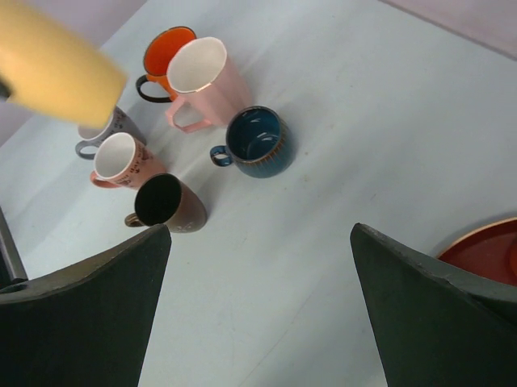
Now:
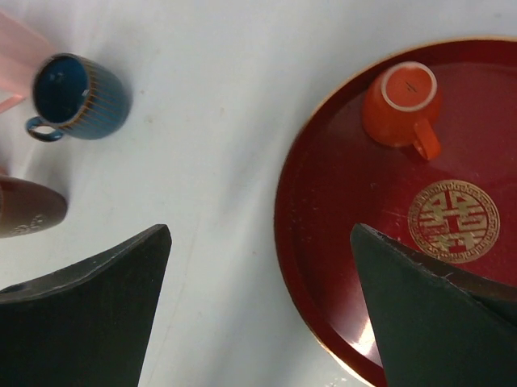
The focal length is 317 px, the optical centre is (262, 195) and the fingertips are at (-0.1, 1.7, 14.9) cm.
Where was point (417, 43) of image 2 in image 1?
out of view
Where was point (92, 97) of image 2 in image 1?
[277, 148]
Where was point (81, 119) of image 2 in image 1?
[260, 161]
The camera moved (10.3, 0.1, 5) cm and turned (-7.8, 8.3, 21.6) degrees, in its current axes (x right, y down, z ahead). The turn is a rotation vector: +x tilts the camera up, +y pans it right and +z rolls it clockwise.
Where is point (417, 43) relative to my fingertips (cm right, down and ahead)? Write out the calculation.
In image 1: out of view, so can't triangulate
Estimated depth ≈ 29.0 cm
Right of the camera ≈ 14.4 cm
Down from the camera ≈ -14.1 cm
Offset = (right, down, depth) − fingertips = (14.4, -14.1, 29.0) − (-0.1, 1.7, 14.9) = (14.5, -15.8, 14.1) cm
Would closing now pinch that exact spot? no
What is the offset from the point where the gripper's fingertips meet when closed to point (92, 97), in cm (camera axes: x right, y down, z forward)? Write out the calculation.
In image 1: (277, 148)
Lens distortion: small
Corrected for the turn = (277, 148) rotated by (7.8, -8.3, -21.6) degrees = (204, 110)
Disparity in x = 204 − 92 = 112 px
Pixels from centre = 204 − 262 = -58 px
Depth = (focal length × move right − pixels from centre × move ahead) / disparity = (317 × 10.3 − (-58) × 5) / 112 = (3265.1 − (-290)) / 112 = 3555.1 / 112 = 31.7 cm
Right of the camera ≈ -17.1 cm
Down from the camera ≈ -10.0 cm
Offset = (right, down, depth) − fingertips = (-17.1, -10.0, 31.7) − (-0.1, 1.7, 14.9) = (-17.0, -11.7, 16.8) cm
Would closing now pinch that exact spot? no
